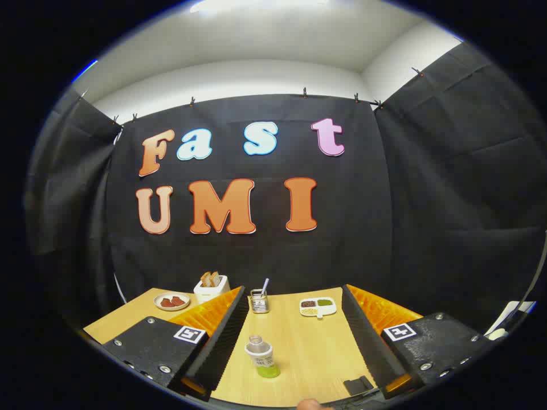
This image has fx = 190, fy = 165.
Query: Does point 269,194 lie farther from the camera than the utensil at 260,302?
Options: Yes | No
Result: Yes
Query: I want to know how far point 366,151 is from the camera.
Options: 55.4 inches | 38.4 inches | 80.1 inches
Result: 38.4 inches
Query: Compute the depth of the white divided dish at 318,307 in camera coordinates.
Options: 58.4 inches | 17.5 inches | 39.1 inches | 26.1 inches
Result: 26.1 inches
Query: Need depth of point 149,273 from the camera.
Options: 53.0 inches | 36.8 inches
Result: 36.8 inches
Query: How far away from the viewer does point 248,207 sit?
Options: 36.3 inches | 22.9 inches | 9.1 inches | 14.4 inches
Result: 36.3 inches
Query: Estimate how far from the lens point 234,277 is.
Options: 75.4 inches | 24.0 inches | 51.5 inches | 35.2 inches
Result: 35.2 inches
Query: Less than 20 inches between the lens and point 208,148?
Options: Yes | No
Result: No
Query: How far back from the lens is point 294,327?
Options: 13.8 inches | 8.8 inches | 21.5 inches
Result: 21.5 inches
